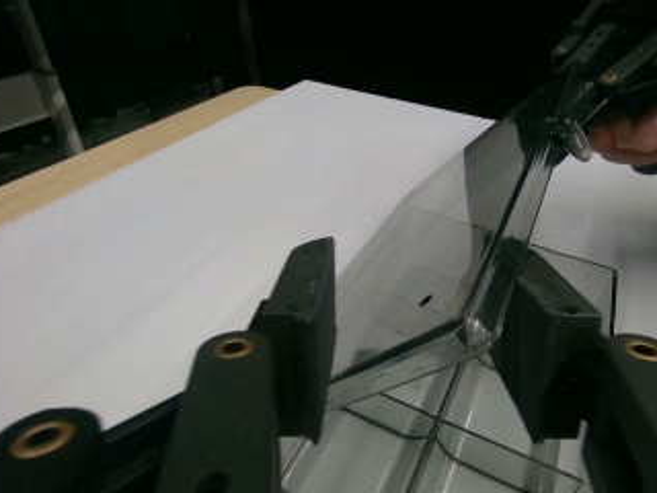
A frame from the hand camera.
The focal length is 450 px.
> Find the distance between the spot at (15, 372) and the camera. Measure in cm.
About 24.2 cm.
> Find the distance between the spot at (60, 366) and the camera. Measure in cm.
About 24.4 cm.
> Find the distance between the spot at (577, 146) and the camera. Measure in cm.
About 18.0 cm.
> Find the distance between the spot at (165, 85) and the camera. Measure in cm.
About 230.7 cm.
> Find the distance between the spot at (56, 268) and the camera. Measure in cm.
About 31.0 cm.
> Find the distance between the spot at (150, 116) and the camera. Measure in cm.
About 225.3 cm.
